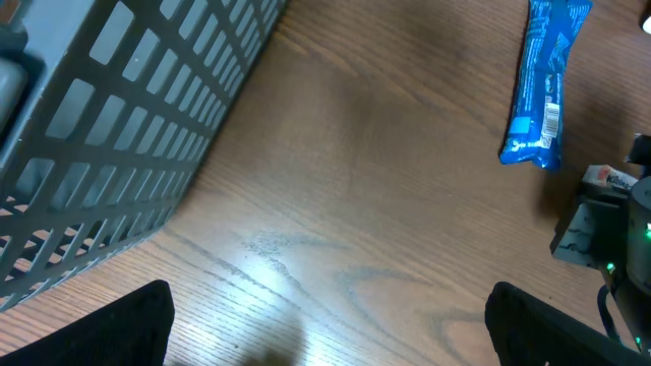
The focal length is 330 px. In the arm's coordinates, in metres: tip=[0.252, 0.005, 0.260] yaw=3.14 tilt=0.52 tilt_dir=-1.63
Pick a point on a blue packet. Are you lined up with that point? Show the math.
Blue packet: at (556, 15)
Where the gripper would land: (318, 228)
Offset right in the image ~ 0.256 m
Offset up in the image ~ 0.235 m
Image right, in the arm's axes = (cos(yaw), sin(yaw)) = (cos(3.14), sin(3.14)) = (-1.000, 0.002)
Image up, in the arm's axes = (-sin(yaw), cos(yaw)) = (-0.002, -1.000)
Move = offset right * image right + offset up * image up = 0.256 * (-1.000, 0.002) + 0.235 * (-0.002, -1.000) = (-0.256, -0.234) m
New position = tip + move = (0.252, 0.005) + (-0.256, -0.234) = (-0.004, -0.229) m
Distance to move = sqrt((-0.256)**2 + (-0.234)**2) = 0.347 m
Lined up (within 0.02 m)? 0.347 >= 0.02, so no
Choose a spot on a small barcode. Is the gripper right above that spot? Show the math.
Small barcode: at (552, 108)
Where the gripper would land: (318, 228)
Offset right in the image ~ 0.244 m
Offset up in the image ~ 0.131 m
Image right, in the arm's axes = (cos(yaw), sin(yaw)) = (cos(3.14), sin(3.14)) = (-1.000, 0.002)
Image up, in the arm's axes = (-sin(yaw), cos(yaw)) = (-0.002, -1.000)
Move = offset right * image right + offset up * image up = 0.244 * (-1.000, 0.002) + 0.131 * (-0.002, -1.000) = (-0.244, -0.131) m
New position = tip + move = (0.252, 0.005) + (-0.244, -0.131) = (0.008, -0.126) m
Distance to move = sqrt((-0.244)**2 + (-0.131)**2) = 0.277 m
Lined up (within 0.02 m)? 0.277 >= 0.02, so no
